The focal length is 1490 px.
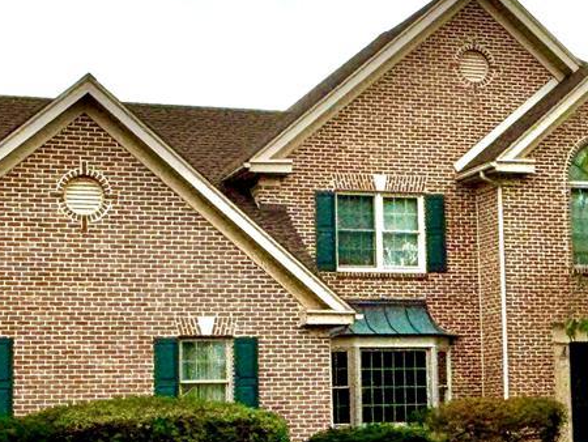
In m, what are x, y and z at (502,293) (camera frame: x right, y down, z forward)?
(3.56, 1.24, 25.24)

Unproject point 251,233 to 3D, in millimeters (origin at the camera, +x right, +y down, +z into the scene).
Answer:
(-631, 185, 22427)

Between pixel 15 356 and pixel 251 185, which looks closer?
pixel 15 356

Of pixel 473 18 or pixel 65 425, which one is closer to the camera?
pixel 65 425

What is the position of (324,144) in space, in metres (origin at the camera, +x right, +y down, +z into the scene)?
(0.54, -1.34, 26.01)

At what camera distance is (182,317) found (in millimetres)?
22165

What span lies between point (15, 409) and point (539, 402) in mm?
7798

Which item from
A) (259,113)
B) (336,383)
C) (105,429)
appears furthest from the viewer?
(259,113)

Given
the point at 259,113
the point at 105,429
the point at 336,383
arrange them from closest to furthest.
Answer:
1. the point at 105,429
2. the point at 336,383
3. the point at 259,113

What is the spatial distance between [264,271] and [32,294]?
3456mm

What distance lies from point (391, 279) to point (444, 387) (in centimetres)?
209

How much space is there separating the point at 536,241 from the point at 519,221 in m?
0.46

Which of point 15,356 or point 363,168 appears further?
point 363,168

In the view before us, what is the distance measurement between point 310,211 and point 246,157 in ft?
5.66

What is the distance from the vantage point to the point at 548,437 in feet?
74.6

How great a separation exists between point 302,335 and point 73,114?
4742mm

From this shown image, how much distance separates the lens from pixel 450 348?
25731mm

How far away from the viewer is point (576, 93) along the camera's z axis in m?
25.6

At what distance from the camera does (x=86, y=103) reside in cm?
2169

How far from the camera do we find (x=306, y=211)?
84.6 ft

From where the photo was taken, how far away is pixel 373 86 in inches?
1038

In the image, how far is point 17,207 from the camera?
2154cm

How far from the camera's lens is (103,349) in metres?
21.8
